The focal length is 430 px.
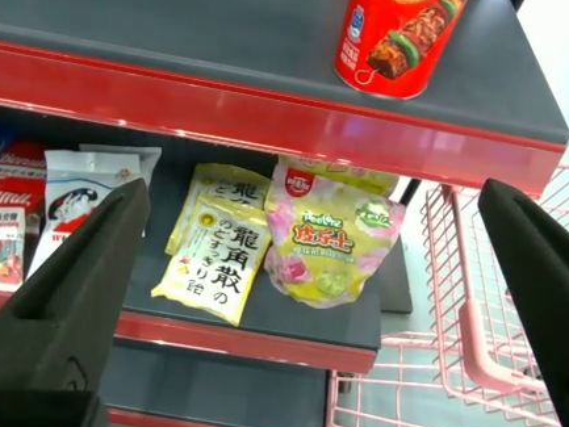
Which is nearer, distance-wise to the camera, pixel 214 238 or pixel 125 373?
pixel 214 238

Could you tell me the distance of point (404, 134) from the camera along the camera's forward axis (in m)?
0.283

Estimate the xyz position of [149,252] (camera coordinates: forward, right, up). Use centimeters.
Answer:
(65.5, -20.7, -6.0)

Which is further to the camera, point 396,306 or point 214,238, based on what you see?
point 396,306

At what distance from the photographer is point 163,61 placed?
0.270 m

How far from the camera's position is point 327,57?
11.71 inches

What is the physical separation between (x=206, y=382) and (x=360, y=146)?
806mm

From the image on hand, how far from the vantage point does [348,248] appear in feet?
1.826

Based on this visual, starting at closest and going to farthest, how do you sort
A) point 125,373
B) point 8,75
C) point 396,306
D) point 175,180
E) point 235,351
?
point 8,75 → point 235,351 → point 175,180 → point 125,373 → point 396,306

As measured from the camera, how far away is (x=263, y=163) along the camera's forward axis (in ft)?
2.484

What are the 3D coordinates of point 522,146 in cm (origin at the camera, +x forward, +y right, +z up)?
(28.8, 15.8, 4.5)

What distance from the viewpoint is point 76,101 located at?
275 millimetres

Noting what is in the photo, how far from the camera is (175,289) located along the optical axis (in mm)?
608

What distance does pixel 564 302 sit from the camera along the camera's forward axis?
0.295 feet

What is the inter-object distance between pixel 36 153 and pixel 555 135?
754mm

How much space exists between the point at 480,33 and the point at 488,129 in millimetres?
117

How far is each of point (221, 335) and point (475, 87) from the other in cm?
46.5

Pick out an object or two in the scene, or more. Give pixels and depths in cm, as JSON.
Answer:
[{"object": "red can", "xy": [405, 25], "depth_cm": 23.7}, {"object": "pink cart", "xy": [478, 346], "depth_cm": 41.2}]
